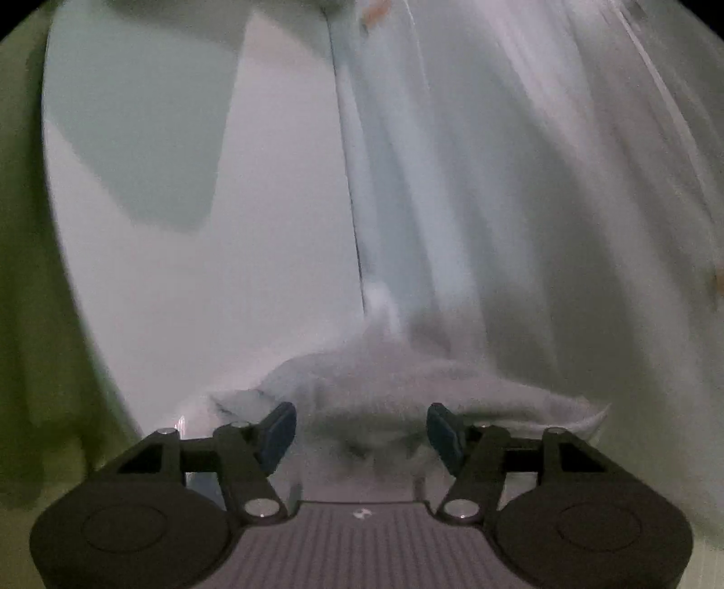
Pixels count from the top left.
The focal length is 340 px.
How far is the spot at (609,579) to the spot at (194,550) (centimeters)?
7.1 cm
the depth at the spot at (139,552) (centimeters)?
4.1 cm
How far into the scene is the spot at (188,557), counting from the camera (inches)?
1.7 in
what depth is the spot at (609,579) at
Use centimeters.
3.4 cm
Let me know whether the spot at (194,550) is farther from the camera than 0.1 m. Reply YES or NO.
NO
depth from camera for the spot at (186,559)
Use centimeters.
4.3 cm
